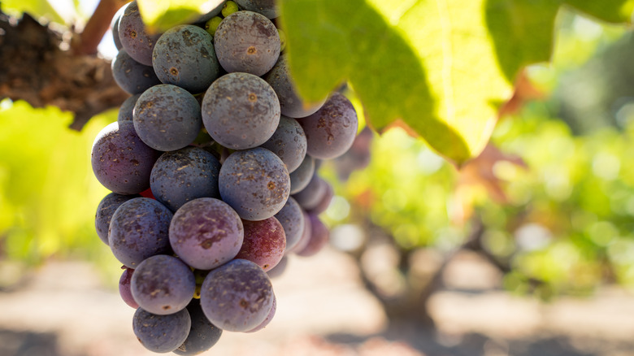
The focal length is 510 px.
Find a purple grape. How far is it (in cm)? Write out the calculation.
Position in the image: (241, 110)
Edge pixels: (205, 95), (276, 127)
Apparent size = sqrt((276 - 205)^2 + (127 - 95)^2) = 78 px
True size: about 1.5 cm
Distance from the camera = focal length * true size / apparent size = 510 * 1.5 / 78 = 9.8 cm
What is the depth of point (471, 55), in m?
0.099
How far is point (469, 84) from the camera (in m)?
0.099
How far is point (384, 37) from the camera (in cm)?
9.9
